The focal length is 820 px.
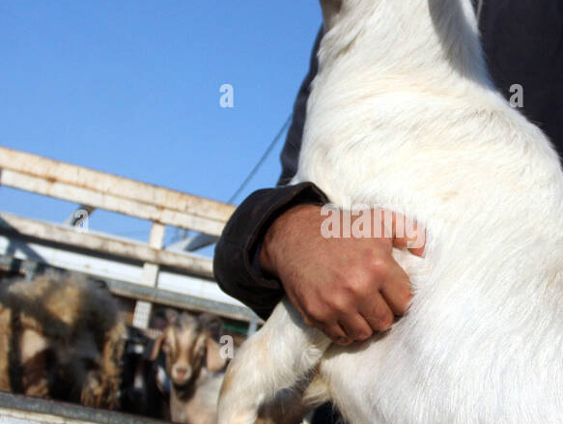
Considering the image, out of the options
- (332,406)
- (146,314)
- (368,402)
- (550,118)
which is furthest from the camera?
(146,314)

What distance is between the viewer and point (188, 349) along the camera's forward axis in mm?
4907

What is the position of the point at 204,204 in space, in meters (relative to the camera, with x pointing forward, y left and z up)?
(5.03, 0.46, 0.04)

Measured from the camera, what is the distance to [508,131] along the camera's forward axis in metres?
2.06

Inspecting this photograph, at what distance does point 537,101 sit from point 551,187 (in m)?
0.82

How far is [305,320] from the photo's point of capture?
1.87 m

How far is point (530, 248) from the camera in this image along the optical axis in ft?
5.90

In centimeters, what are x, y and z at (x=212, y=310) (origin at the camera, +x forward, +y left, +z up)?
(507, 41, -61)

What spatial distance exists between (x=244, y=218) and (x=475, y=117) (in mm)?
653

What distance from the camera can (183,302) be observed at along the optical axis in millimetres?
5142

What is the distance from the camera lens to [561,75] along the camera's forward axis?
8.91 ft

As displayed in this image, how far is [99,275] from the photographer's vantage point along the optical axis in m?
5.24

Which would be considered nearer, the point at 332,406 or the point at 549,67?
the point at 332,406

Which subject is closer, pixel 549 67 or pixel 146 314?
pixel 549 67

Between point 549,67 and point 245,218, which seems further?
point 549,67

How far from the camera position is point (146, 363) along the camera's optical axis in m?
5.30

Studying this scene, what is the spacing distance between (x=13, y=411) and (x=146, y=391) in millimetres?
3427

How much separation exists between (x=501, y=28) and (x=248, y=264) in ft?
4.52

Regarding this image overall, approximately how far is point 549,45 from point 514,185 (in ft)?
3.27

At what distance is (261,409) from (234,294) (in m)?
0.35

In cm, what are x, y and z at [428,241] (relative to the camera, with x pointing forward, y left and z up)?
(185, -34, -7)

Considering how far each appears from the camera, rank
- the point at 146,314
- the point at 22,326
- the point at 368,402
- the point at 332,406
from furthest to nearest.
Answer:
the point at 146,314, the point at 22,326, the point at 332,406, the point at 368,402

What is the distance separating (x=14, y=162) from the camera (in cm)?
496
